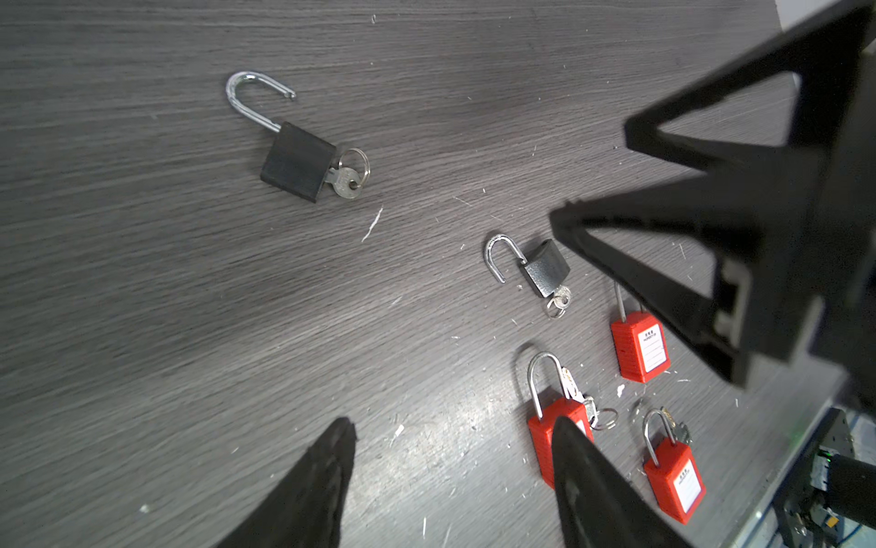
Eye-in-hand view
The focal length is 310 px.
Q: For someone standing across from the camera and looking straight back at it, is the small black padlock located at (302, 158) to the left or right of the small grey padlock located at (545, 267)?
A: Right.
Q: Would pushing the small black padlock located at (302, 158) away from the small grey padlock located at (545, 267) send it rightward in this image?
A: No.
